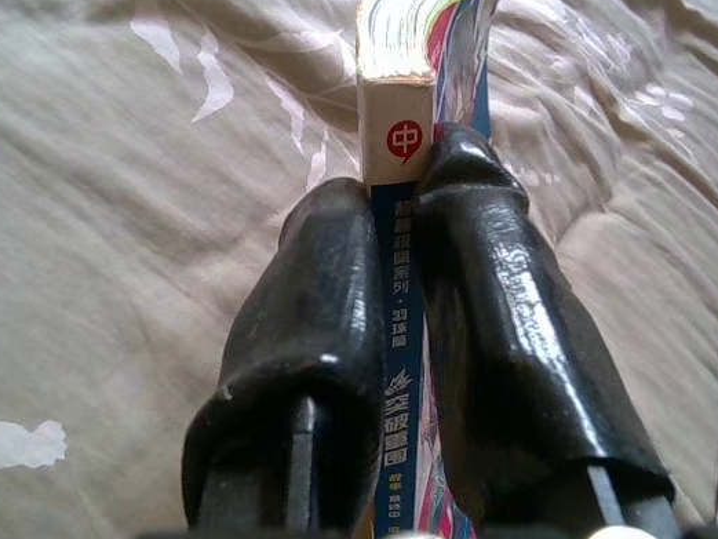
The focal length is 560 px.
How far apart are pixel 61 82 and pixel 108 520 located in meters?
0.16

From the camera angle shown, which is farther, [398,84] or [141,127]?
[141,127]

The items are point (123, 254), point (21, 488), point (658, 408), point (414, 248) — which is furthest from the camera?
point (658, 408)

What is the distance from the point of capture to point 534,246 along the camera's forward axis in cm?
6.6

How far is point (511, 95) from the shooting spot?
1.016 ft

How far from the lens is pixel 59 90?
208 millimetres

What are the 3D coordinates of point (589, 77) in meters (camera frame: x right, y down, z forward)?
(0.152, -0.127, 0.353)

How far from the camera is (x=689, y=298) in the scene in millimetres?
325

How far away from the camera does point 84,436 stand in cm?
18.1

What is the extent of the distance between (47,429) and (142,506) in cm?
3.9

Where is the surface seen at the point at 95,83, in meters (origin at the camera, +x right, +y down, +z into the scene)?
(-0.103, -0.073, 0.215)

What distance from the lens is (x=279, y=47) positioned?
25.4cm

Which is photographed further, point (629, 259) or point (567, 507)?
point (629, 259)

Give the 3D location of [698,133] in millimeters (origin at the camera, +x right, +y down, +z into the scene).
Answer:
(246, -99, 387)

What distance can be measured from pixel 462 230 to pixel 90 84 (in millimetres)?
199

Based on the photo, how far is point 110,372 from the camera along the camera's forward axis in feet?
0.62

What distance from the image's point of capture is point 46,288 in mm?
188

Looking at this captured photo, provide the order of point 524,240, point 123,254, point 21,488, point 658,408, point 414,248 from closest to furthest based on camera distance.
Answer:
point 524,240 → point 414,248 → point 21,488 → point 123,254 → point 658,408

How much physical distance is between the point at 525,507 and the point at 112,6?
24.4cm

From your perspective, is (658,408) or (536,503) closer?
(536,503)

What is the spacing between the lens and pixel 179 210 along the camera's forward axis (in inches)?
8.42

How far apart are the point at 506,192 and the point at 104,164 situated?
17.8 centimetres

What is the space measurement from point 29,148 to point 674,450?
321mm
